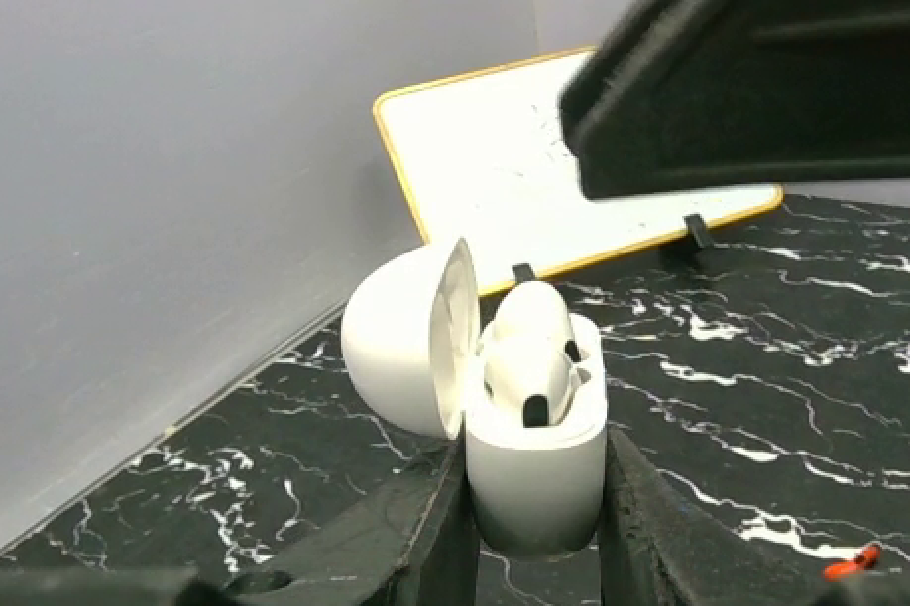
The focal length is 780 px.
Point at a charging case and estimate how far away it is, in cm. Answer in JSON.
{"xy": [415, 343], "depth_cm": 10.4}
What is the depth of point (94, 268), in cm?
50.6
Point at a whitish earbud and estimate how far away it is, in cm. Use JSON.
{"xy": [530, 375], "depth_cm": 10.8}
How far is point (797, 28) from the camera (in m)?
0.119
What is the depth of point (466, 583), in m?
0.124
